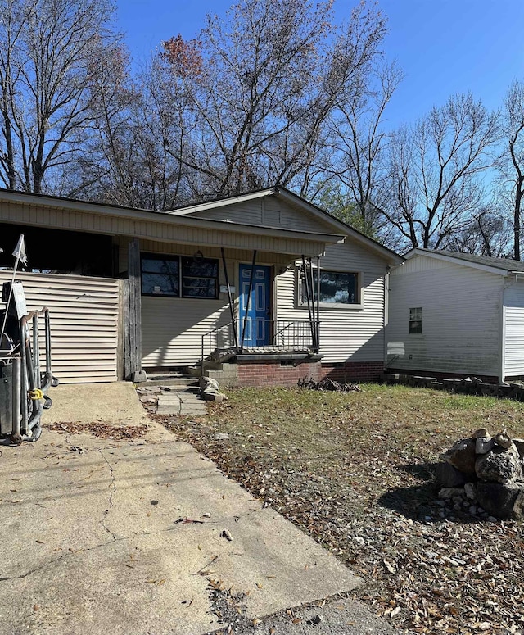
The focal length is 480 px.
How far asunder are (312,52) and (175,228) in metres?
16.5

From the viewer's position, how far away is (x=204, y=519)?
3664 millimetres

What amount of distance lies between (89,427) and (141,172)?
68.6 ft

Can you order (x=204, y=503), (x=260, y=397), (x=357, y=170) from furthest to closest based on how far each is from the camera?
(x=357, y=170)
(x=260, y=397)
(x=204, y=503)

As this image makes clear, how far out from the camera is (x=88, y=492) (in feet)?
13.0

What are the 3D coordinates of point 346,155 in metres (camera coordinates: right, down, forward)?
(5.52, -10.56, 30.97)

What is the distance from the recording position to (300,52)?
21.6m

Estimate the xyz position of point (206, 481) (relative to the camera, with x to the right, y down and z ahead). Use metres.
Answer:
(-0.52, 1.55, 4.50)

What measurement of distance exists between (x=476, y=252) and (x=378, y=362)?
1059 inches

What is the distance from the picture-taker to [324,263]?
13.5m

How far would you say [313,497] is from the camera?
169 inches

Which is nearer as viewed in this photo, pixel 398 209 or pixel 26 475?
pixel 26 475

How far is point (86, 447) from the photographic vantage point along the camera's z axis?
512cm

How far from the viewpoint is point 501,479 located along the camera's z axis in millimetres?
4195

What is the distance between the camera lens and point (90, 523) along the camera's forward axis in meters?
3.45

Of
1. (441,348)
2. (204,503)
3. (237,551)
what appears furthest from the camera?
(441,348)

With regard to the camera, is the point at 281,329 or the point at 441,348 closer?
the point at 281,329

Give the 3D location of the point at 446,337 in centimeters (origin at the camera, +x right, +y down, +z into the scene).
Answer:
(605, 67, 1559)

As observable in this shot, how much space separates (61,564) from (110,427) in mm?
3234

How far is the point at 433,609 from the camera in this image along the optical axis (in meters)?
2.77

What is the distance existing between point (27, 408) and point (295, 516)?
3.25m

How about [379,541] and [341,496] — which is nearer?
[379,541]

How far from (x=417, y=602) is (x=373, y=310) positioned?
39.5 ft
